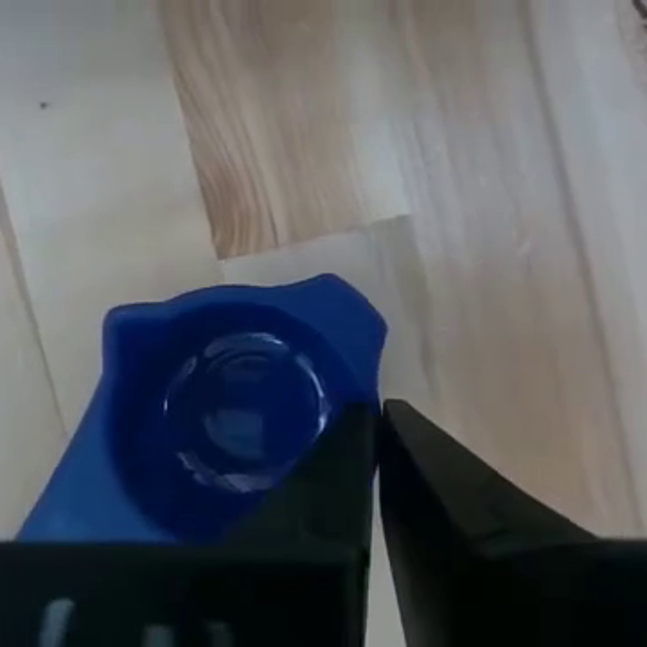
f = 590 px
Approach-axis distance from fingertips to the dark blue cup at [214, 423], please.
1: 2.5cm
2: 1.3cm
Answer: 2: 1.3cm
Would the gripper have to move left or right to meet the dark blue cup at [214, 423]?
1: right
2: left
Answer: 2: left
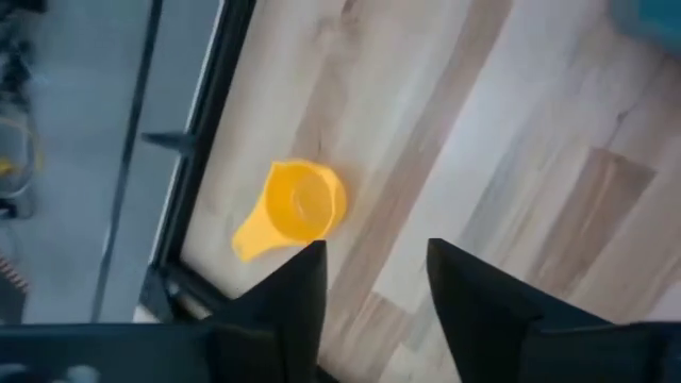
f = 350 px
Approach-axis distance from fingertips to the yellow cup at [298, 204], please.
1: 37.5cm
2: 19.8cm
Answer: 2: 19.8cm
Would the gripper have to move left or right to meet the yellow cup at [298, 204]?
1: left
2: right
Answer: 1: left
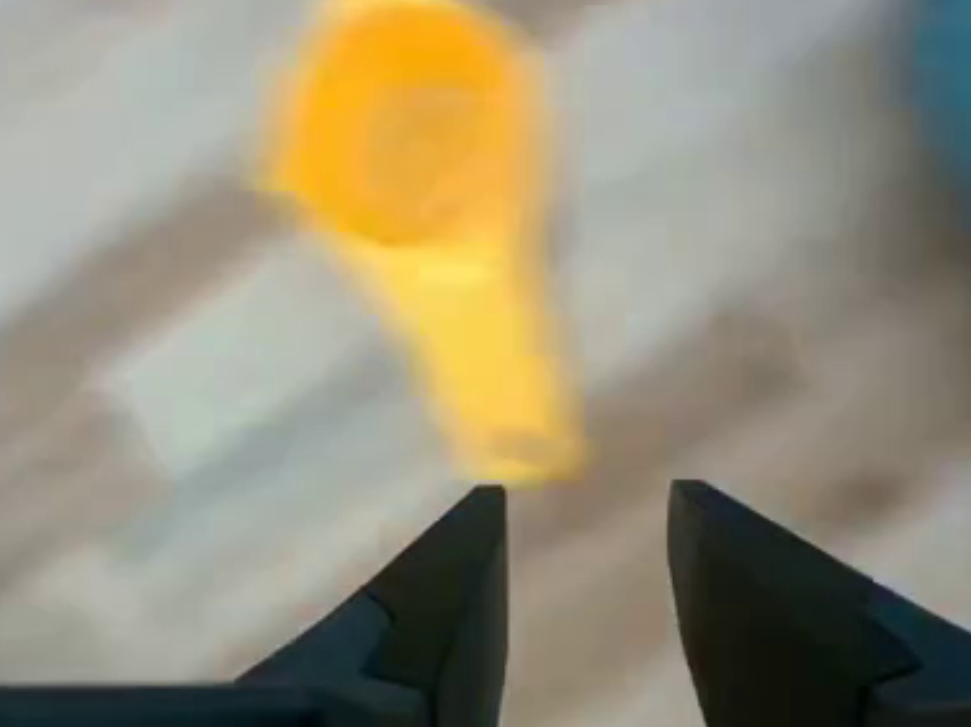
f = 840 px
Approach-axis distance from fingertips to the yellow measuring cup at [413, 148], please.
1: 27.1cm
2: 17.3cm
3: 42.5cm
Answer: 2: 17.3cm
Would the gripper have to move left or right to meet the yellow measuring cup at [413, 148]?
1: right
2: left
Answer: 2: left
